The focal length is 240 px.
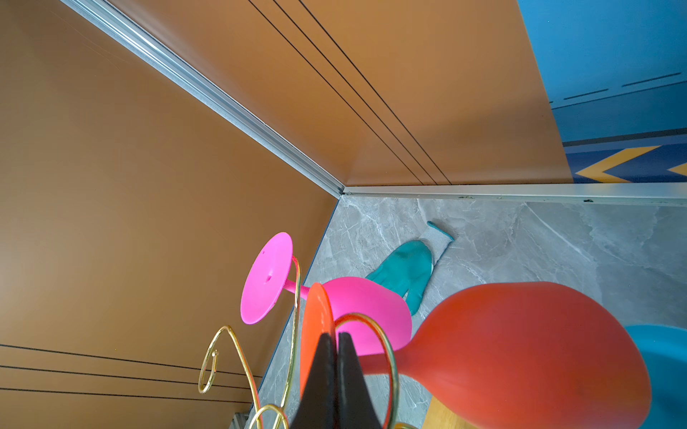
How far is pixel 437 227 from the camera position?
0.483 metres

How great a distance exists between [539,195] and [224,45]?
0.618 m

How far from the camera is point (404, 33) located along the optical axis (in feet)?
0.967

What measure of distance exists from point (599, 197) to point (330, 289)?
0.403m

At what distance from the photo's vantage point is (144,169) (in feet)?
1.855

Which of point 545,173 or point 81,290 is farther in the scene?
point 81,290

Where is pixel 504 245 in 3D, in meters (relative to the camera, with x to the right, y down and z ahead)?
(0.279, 0.058, 0.397)

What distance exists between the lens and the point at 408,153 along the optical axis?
51.8 centimetres

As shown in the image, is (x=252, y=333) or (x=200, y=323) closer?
(x=200, y=323)

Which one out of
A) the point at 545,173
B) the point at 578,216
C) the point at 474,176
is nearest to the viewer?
the point at 578,216

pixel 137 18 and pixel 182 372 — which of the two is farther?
pixel 182 372

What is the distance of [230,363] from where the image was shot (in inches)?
27.66

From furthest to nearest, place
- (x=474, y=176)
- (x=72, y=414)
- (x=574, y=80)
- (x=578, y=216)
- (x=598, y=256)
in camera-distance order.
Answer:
(x=72, y=414) → (x=474, y=176) → (x=578, y=216) → (x=598, y=256) → (x=574, y=80)

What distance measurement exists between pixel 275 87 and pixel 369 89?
0.736 ft

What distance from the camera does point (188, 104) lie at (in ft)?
1.994

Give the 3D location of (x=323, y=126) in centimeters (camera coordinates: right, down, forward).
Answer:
(-2.9, -18.0, 56.8)

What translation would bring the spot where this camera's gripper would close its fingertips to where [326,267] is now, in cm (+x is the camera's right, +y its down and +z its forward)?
(-2.7, 11.6, 61.5)

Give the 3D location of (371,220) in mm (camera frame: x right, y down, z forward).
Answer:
(97, 32, 658)

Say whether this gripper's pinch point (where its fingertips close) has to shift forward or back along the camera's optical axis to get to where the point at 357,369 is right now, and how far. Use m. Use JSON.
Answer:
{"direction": "back", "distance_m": 0.022}

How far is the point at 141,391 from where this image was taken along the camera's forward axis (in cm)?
58.9

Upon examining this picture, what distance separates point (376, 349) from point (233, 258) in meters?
0.565

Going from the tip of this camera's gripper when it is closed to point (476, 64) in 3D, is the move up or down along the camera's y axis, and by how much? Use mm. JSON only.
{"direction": "up", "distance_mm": 213}

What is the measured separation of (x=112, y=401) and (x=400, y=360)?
0.786m

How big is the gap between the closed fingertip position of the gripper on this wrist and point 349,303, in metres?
0.158

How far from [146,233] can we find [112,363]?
11.28 inches

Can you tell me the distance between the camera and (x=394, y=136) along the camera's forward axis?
48.4cm

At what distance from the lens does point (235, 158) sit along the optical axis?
0.680 metres
